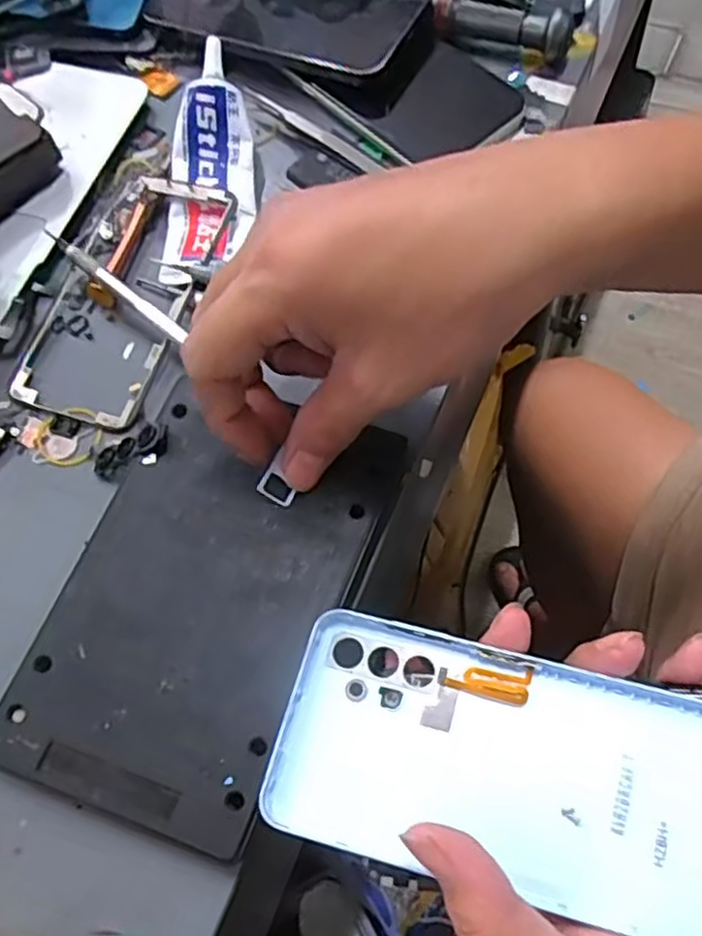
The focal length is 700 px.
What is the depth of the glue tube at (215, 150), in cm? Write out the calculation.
Edge pixels: (212, 35), (192, 265)
Physical span ≈ 11.9 cm
Span in the image = √((212 - 192)² + (265 - 35)²) = 231 px
Distance = focal length × physical span / span in the image = 700 × 11.9 / 231 = 36.1 cm
